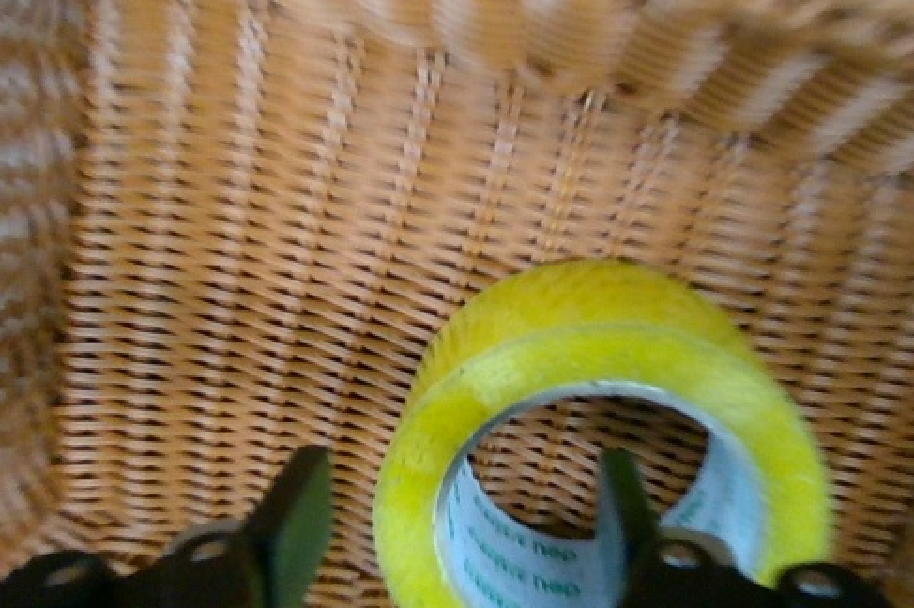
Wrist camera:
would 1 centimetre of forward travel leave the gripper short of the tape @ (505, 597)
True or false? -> true
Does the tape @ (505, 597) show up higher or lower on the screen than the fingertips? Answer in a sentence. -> The tape @ (505, 597) is lower in the camera image.
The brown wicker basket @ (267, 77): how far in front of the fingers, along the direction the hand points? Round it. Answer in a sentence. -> Along the tool axis, the brown wicker basket @ (267, 77) sits beyond the tool tip by 2 inches.
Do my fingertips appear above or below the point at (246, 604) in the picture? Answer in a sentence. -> In the picture, the fingertips are above the point at (246, 604).
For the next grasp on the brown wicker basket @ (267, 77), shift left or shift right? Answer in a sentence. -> Compared with the jaws, the brown wicker basket @ (267, 77) is off to the left.
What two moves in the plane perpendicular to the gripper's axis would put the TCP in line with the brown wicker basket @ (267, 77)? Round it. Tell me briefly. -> It's 2 inches left and 4 inches up.
